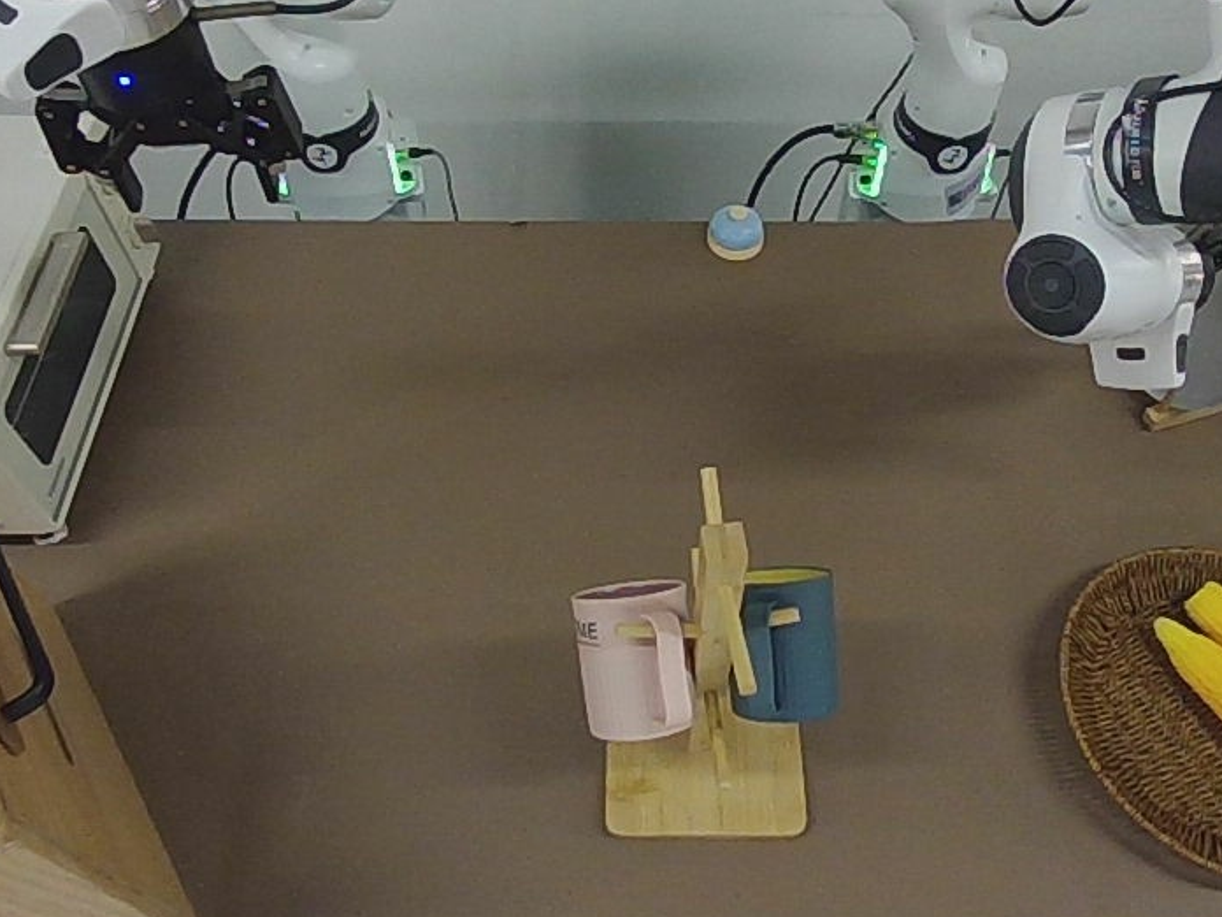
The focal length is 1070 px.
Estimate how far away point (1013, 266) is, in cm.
75.3
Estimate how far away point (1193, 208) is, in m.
0.712
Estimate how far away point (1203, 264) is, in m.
0.856
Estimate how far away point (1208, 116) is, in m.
0.686
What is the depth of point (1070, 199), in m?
0.735
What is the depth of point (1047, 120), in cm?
76.4
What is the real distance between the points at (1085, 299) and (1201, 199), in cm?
9.4
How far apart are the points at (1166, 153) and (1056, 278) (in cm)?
10.3
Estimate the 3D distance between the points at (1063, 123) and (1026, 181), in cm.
4.6
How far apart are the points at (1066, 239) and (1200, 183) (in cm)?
8.7
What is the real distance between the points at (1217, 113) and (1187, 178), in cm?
4.3
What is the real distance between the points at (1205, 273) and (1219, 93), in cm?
21.0
